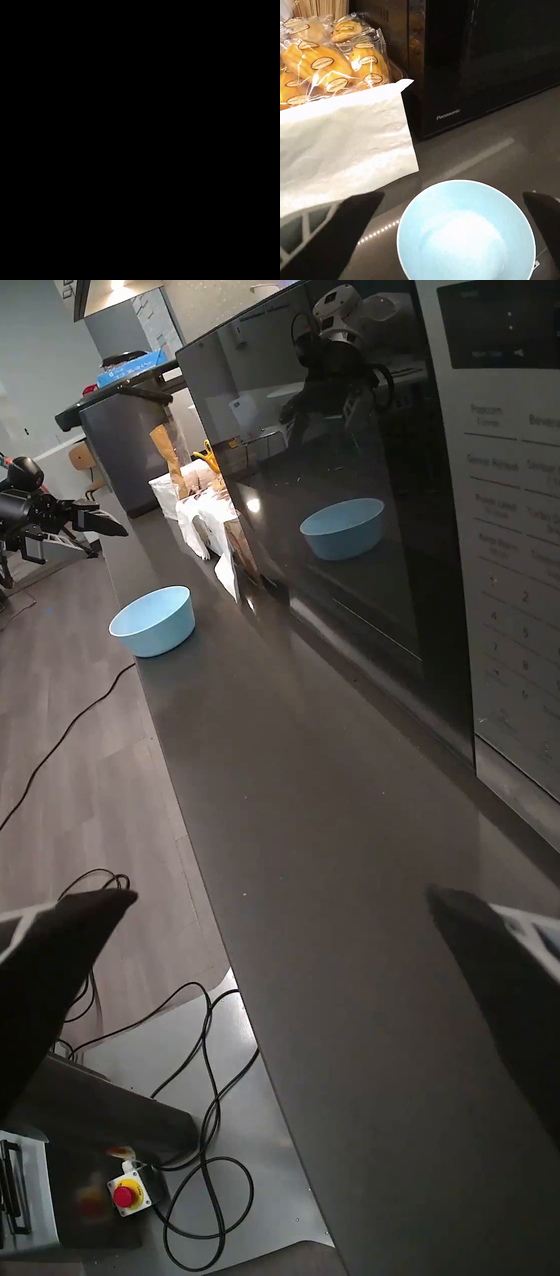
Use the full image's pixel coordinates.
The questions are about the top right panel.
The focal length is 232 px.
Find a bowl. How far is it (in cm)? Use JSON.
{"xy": [465, 244], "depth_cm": 23.1}
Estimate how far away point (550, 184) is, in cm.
30.5
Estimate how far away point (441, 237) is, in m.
0.23
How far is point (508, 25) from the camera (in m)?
0.29
